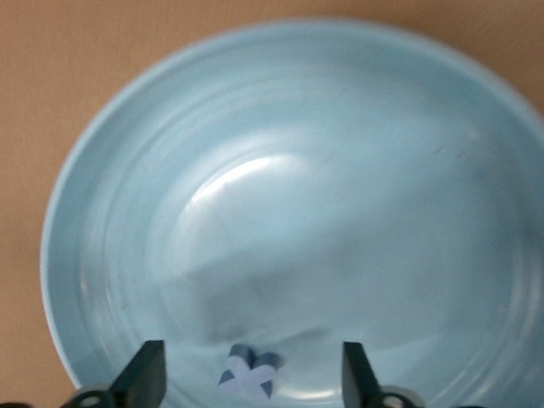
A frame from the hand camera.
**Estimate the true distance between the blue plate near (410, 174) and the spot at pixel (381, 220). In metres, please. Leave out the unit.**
0.020

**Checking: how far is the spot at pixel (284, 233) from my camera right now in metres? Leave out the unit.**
0.161

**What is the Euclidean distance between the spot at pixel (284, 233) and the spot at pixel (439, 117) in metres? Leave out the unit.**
0.070

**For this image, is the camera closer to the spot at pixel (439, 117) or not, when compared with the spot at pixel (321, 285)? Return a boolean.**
true

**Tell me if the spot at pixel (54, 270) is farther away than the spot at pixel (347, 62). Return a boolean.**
true

